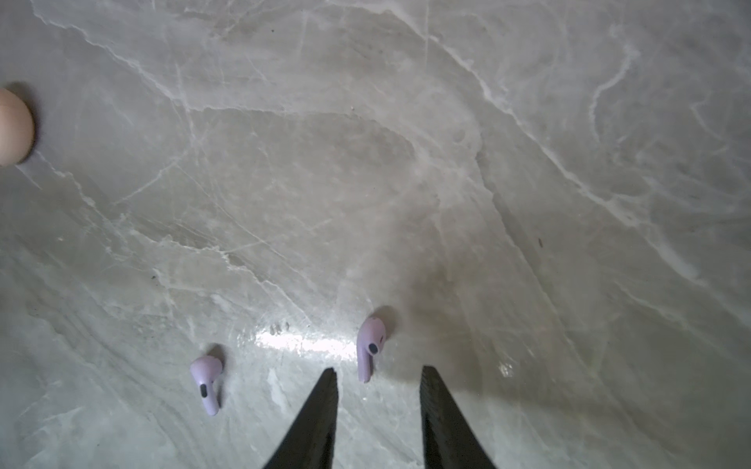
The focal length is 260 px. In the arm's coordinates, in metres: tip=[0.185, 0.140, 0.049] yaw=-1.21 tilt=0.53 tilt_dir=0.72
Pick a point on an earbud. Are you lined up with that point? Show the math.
Earbud: at (371, 336)
Spot straight below the gripper: (391, 341)
Gap right in the image ≈ -0.009 m
Gap up in the image ≈ 0.004 m
Image right, in the arm's axes = (cos(yaw), sin(yaw)) = (cos(-1.21), sin(-1.21)) = (0.353, -0.936)
Image up, in the arm's axes = (-sin(yaw), cos(yaw)) = (0.936, 0.353)
Move = gap right × image right + gap up × image up = -0.009 × (0.353, -0.936) + 0.004 × (0.936, 0.353) = (0.001, 0.010) m
Goal = tip + move = (0.185, 0.140) + (0.001, 0.010) = (0.186, 0.150) m
Length of the move = √(0.001² + 0.010²) = 0.010 m
Lined up (within 0.02 m)? 0.010 < 0.02, so yes
